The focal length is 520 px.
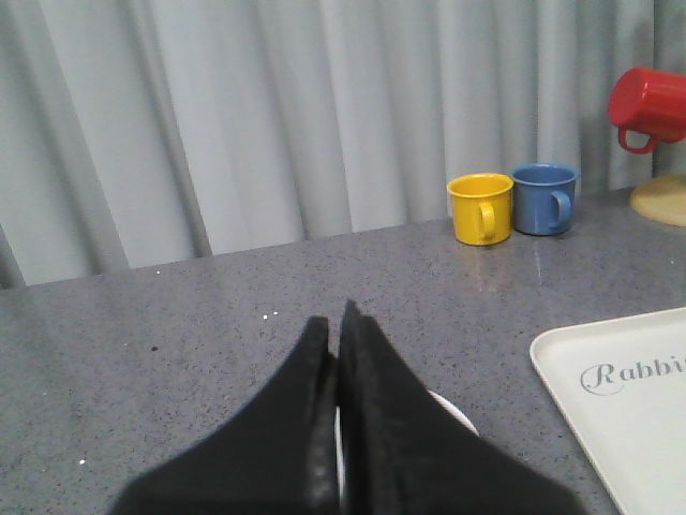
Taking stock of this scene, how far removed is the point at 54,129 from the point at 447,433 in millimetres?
728

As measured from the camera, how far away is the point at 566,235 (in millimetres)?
621

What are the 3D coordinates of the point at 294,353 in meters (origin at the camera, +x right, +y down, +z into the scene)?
(-0.010, 0.023, 0.102)

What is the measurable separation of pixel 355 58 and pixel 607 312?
0.394 m

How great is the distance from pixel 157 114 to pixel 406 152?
0.326 meters

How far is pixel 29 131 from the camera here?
0.654m

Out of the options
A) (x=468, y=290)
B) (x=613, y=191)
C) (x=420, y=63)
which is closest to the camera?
(x=468, y=290)

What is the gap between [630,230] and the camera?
606mm

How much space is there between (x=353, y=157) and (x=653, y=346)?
15.84 inches

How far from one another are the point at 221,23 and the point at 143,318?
0.351 metres

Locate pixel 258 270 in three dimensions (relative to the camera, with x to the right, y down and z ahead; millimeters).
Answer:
(-108, 47, 667)

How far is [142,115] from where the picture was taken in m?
0.658

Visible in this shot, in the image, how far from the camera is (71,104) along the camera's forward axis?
0.652m

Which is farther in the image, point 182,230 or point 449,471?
point 182,230

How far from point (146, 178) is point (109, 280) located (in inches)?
5.85

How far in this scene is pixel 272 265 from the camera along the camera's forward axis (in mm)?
674

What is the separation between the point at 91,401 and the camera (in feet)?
1.567

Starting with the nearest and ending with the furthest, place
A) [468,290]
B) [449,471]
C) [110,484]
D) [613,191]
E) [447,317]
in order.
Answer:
[449,471], [110,484], [447,317], [468,290], [613,191]

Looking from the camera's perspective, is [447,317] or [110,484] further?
[447,317]

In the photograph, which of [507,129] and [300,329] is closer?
[300,329]

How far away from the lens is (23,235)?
0.704 meters

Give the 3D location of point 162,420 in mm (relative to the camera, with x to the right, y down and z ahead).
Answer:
(-151, 155, 440)

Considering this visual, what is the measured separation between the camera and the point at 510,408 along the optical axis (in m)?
0.389
